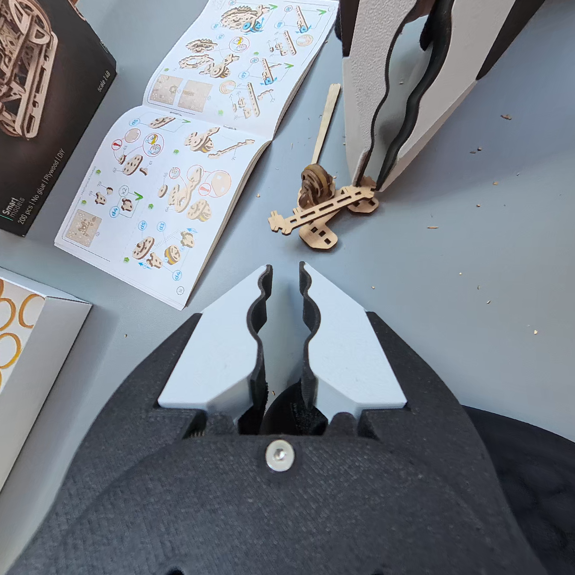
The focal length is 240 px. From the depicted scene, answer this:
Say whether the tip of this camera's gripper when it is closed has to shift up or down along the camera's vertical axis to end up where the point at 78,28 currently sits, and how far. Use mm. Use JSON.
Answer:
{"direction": "up", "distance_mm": 212}

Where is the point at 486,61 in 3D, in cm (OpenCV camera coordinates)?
(9.4, -10.6, 11.3)

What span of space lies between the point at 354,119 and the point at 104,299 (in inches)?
8.48

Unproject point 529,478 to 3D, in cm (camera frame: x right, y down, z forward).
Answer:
(10.9, 8.6, 10.8)

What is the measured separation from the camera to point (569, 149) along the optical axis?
15.8cm

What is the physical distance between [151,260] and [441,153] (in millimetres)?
229

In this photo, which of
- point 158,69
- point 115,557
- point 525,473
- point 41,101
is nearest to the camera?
point 115,557

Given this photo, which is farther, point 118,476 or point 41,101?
point 41,101

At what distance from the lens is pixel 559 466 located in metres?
0.108

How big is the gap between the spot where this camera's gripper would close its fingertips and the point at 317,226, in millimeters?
39

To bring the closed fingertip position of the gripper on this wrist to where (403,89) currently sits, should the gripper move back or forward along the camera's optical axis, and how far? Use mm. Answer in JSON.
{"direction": "forward", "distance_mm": 37}

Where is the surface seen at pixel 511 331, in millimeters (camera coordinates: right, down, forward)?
(130, 25, 140)

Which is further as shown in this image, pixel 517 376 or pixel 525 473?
pixel 517 376

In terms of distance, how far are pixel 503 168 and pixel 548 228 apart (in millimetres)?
48

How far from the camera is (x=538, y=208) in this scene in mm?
153

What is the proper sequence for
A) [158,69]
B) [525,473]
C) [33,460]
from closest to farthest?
1. [525,473]
2. [33,460]
3. [158,69]

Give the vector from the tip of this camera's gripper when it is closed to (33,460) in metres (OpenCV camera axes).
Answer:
(-0.176, 0.135, 0.015)

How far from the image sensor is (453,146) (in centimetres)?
17.2

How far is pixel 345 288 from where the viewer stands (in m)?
0.161

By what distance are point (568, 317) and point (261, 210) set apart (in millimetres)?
201

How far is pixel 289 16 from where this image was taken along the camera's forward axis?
227 millimetres

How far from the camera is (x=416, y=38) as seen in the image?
199 millimetres

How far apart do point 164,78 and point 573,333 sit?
365 mm

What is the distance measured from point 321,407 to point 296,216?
11.7cm

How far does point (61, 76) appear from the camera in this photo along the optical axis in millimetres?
209

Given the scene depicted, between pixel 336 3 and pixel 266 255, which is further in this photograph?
pixel 336 3

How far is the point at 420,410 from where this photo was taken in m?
0.062
